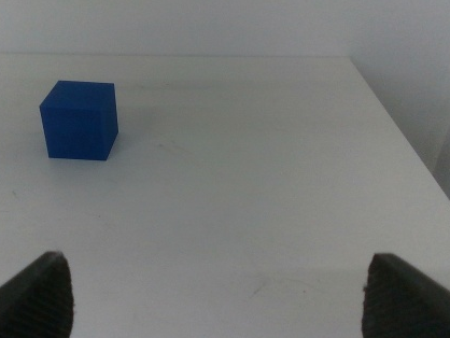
How far ahead of your fingertips is the blue cube, counting only the way the gripper faces? 29.4 cm
Tell me the sideways offset of the blue cube relative to the end effector. Left: 10.4 cm
